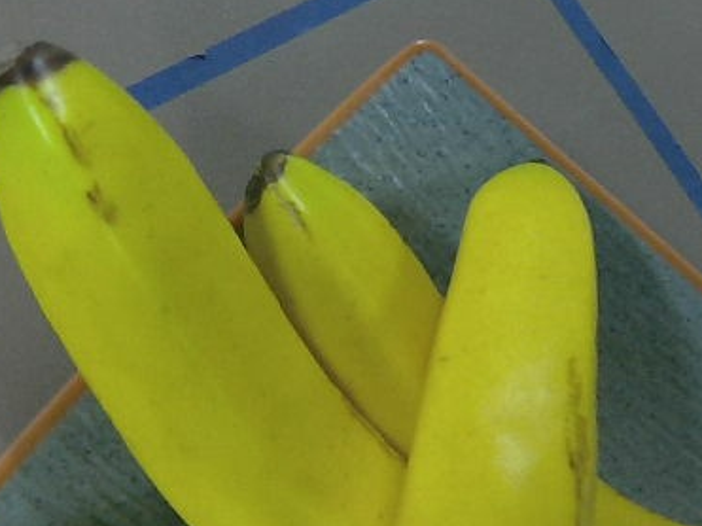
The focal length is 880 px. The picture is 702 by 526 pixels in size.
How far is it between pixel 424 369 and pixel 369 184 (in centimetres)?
6.1

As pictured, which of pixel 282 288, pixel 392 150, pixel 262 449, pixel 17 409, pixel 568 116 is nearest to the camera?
pixel 262 449

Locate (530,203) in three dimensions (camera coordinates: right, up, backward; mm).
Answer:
(42, 14, -203)

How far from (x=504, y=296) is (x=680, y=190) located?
0.573 feet

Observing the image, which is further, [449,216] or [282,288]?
[449,216]

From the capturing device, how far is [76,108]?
17.6cm

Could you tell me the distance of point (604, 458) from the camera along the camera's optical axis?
24.8 centimetres

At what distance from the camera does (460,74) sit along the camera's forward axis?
0.810 ft

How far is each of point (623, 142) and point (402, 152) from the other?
0.12 meters

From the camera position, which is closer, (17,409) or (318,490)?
(318,490)

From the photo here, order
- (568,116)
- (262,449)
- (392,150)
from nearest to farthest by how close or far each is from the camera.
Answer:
(262,449) < (392,150) < (568,116)

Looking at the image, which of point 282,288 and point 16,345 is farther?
point 16,345

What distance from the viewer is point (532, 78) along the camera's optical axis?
1.061ft

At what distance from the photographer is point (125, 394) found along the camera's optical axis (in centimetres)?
17.6

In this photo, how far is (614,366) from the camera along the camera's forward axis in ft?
0.83

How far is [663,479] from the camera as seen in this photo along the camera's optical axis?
250mm

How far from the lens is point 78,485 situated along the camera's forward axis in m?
0.21

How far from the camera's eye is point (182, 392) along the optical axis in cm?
17.3

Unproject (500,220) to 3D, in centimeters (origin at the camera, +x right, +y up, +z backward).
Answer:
(3.5, 1.0, -20.2)

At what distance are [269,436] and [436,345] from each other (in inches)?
1.59

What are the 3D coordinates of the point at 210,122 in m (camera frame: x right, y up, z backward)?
(-0.046, 0.047, -0.294)

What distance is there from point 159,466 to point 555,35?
0.23 metres

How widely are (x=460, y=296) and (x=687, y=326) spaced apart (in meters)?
0.10
